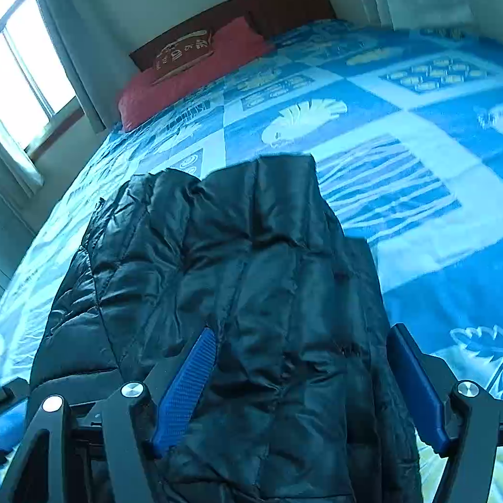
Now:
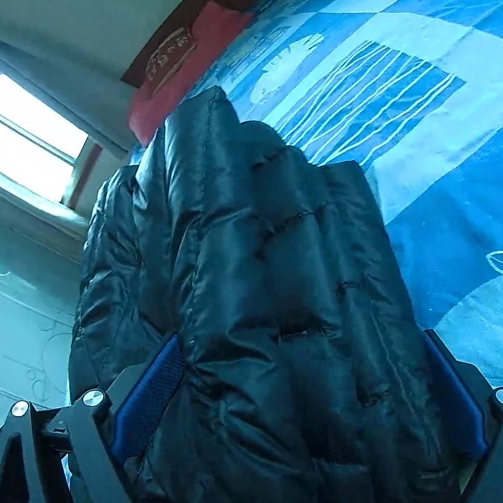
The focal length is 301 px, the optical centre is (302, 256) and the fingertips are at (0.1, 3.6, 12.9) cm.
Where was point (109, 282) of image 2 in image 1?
[147, 274]
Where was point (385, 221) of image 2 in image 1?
[381, 291]
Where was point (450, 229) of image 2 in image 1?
[427, 308]
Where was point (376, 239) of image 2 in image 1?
[378, 302]
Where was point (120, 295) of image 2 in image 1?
[154, 288]
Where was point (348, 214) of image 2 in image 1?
[361, 279]
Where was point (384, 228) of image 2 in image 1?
[381, 296]
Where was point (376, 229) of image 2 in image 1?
[377, 295]
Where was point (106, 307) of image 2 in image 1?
[138, 296]
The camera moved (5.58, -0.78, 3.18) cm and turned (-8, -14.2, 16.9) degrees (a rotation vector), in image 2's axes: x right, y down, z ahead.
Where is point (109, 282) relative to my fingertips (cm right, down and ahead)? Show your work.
In image 1: (147, 274)
Lens distortion: too large to triangulate
Depth ≈ 13.5 cm
Right of the camera ≈ -10.2 cm
Down from the camera ≈ 1.4 cm
Offset = (right, down, depth) − fingertips = (-10.2, 1.4, 13.5) − (0.1, 3.6, 12.9) = (-10.3, -2.2, 0.6) cm
Between the fingers? no
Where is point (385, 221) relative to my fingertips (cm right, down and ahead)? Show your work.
In image 1: (381, 291)
Lens distortion: small
With the camera's turn undone = (381, 291) rotated by (8, 14.2, -16.9) degrees = (468, 212)
Shift in x = 468 − 385 = 83 px
Pixels from centre = 468 − 302 = 166 px
Depth = (focal length × move right − pixels from centre × move ahead) / shift = (301 × 5.58 − 166 × 3.18) / 83 = (1679.58 − 527.88) / 83 = 1151.7 / 83 = 13.9 cm
Right of the camera = (x − centre x) × depth / focal length = (385 − 302) × 13.9 / 301 = 3.8 cm
Down from the camera = (y − centre y) × depth / focal length = (221 − 256) × 13.9 / 301 = -1.6 cm
Offset = (right, down, depth) − fingertips = (3.8, -1.6, 13.9) − (0.1, 3.6, 12.9) = (3.7, -5.2, 1.0) cm
Between the fingers? no
